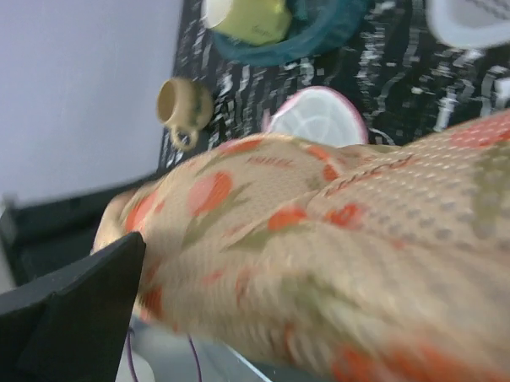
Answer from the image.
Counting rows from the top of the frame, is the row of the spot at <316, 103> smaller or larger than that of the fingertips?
smaller

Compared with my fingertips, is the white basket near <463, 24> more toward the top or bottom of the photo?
top

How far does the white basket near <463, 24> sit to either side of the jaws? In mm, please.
right: 220

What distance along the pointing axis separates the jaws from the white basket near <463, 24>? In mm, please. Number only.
261

